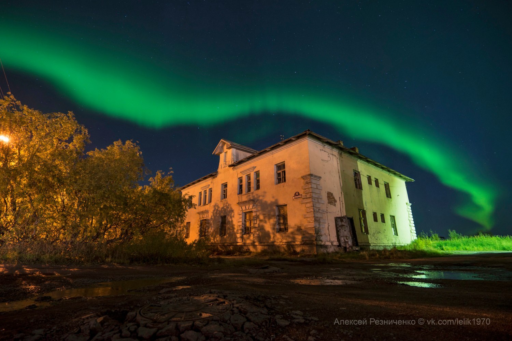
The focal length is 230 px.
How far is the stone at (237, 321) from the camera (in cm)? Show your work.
Opposite edges: (231, 315), (242, 325)
Actual span ≈ 14.0 cm
Span in pixels = √((242 − 231)² + (325 − 315)²) = 15 px
Depth = focal length × actual span / span in pixels = 230 × 14.0 / 15 = 214.7 cm
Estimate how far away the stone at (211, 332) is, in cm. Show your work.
Opposite edges: (201, 329), (223, 332)
Actual span ≈ 18.6 cm
Span in pixels = √((223 − 201)² + (332 − 329)²) = 22 px
Depth = focal length × actual span / span in pixels = 230 × 18.6 / 22 = 194.5 cm
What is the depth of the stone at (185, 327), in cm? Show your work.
Opposite edges: (177, 327), (193, 323)
Actual span ≈ 13.6 cm
Span in pixels = √((193 − 177)² + (327 − 323)²) = 16 px
Depth = focal length × actual span / span in pixels = 230 × 13.6 / 16 = 195.5 cm
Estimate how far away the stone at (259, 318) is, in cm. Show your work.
Opposite edges: (246, 315), (268, 318)
Actual span ≈ 22.6 cm
Span in pixels = √((268 − 246)² + (318 − 315)²) = 22 px
Depth = focal length × actual span / span in pixels = 230 × 22.6 / 22 = 236.3 cm
